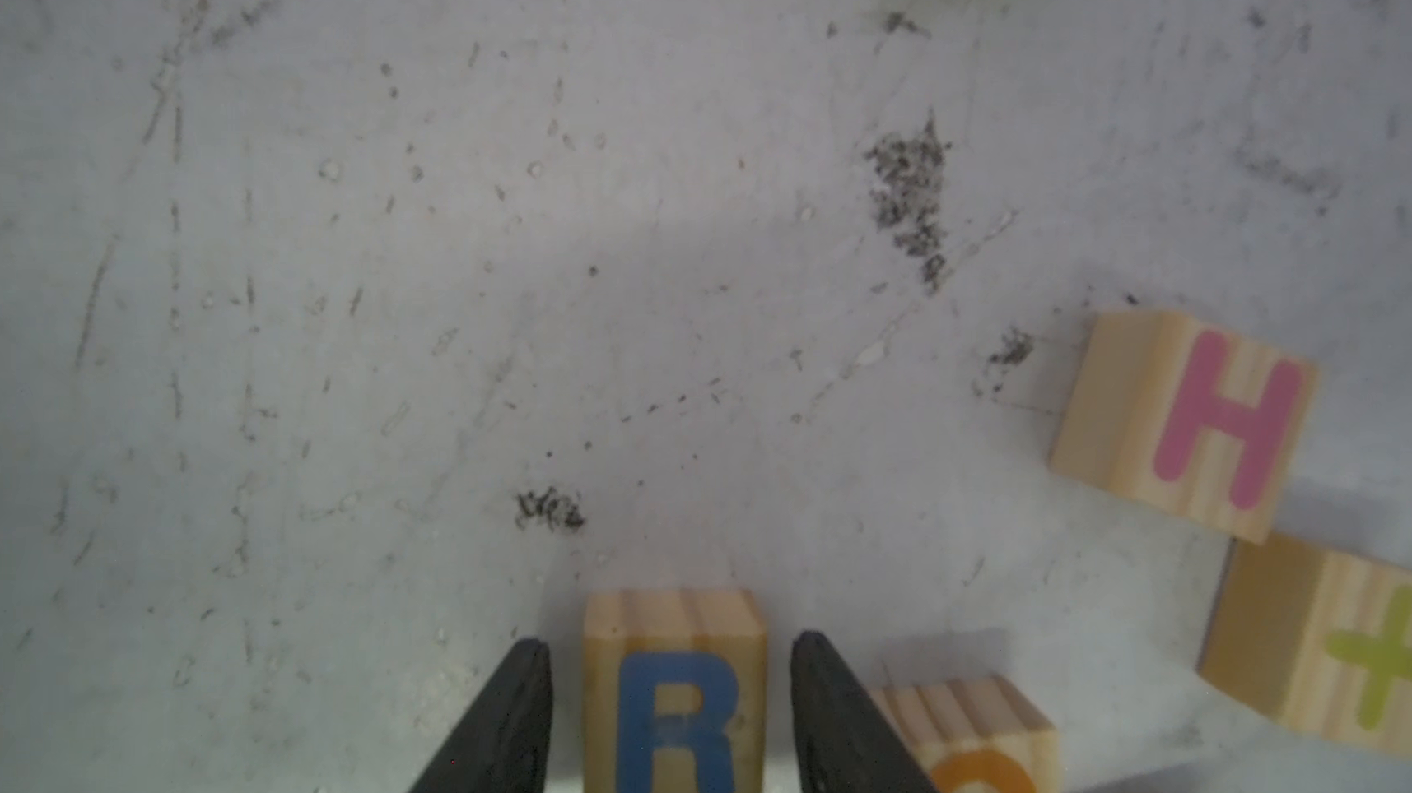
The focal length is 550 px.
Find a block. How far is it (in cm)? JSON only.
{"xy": [672, 645], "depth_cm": 8.7}
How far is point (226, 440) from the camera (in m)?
0.096
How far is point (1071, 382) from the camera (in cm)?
10.5
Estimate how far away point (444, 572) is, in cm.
9.9
